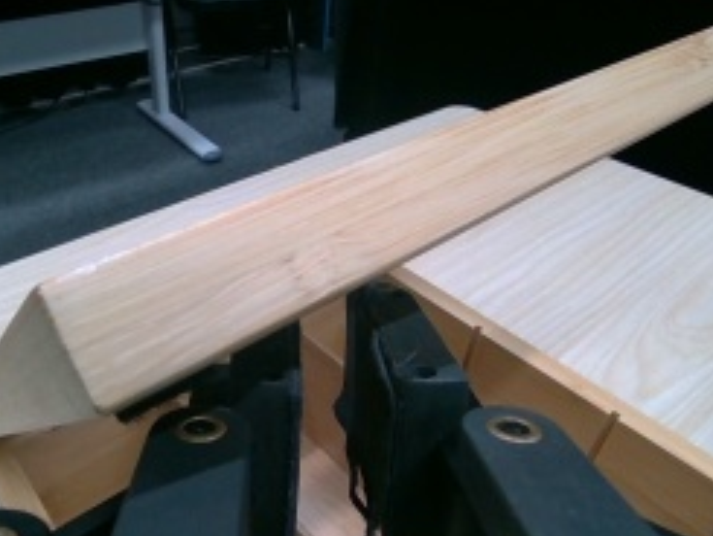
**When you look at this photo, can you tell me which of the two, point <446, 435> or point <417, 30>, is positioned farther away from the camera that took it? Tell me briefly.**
I think point <417, 30>.

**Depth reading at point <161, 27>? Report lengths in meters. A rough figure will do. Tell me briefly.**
It's roughly 2.05 metres from the lens.

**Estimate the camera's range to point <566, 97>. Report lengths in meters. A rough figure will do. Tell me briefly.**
That's 0.12 metres.

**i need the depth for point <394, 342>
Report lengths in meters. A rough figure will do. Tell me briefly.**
Estimated at 0.08 metres.

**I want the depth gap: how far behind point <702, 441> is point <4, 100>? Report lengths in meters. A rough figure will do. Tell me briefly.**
About 1.82 metres further away.

